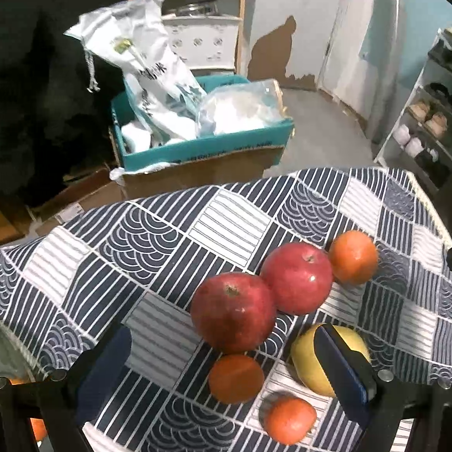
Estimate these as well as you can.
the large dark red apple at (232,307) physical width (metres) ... 0.066
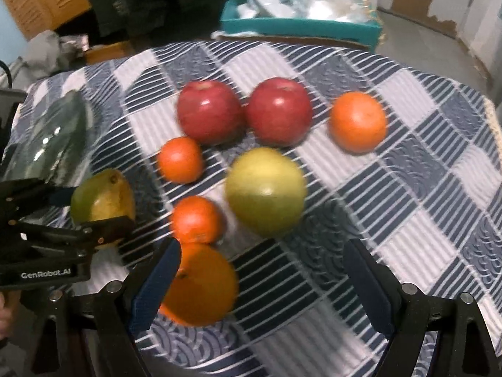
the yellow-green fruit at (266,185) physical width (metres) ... 0.066
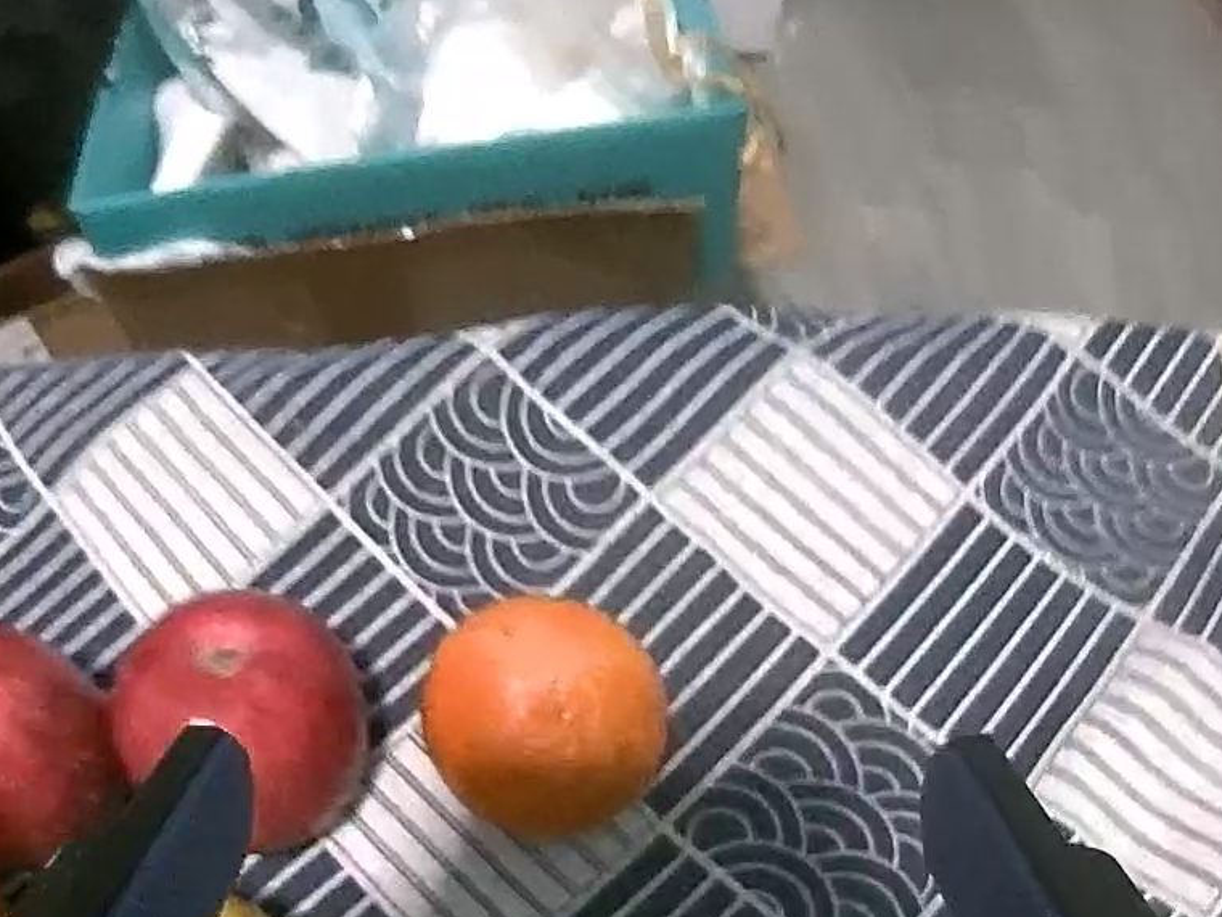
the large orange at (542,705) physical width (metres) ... 0.062
